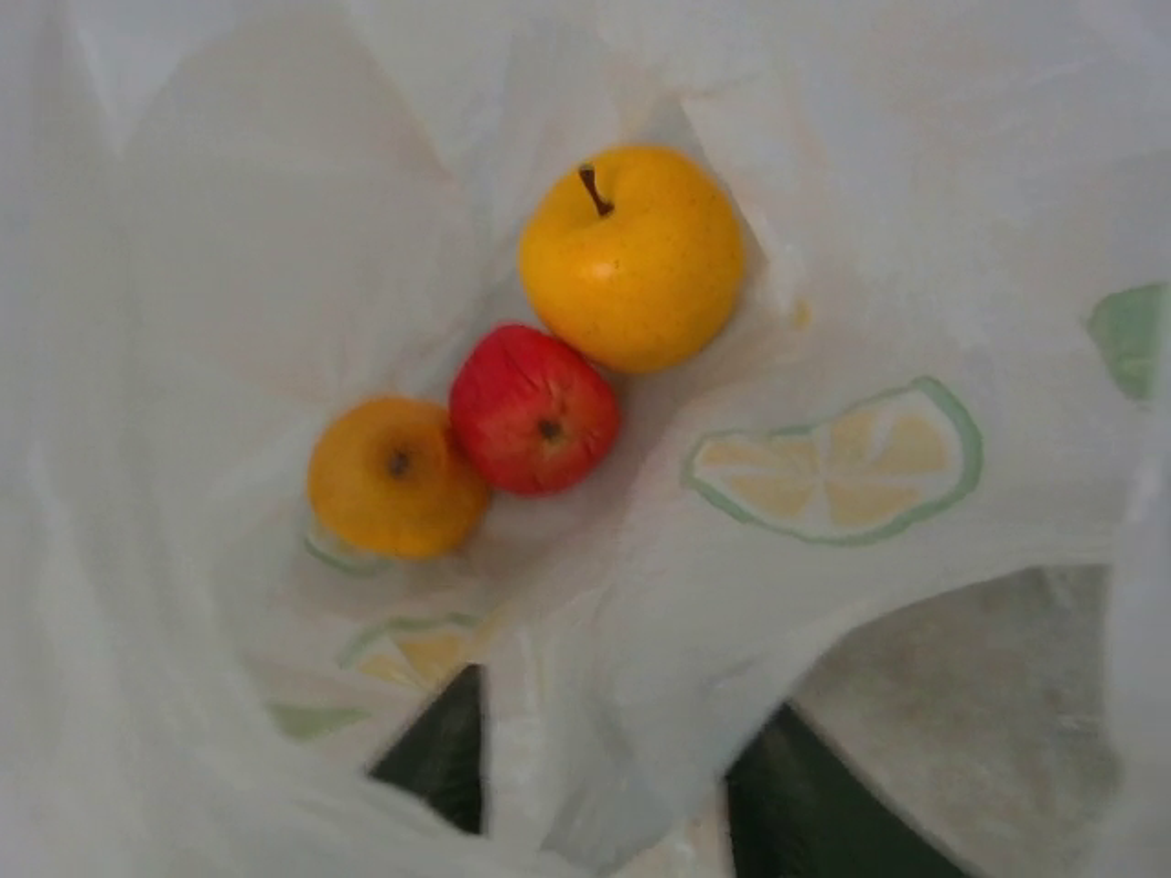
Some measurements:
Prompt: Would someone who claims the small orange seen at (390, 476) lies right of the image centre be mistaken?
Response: Yes.

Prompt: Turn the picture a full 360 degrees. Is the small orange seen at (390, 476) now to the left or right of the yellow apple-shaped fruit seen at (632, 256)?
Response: Left.

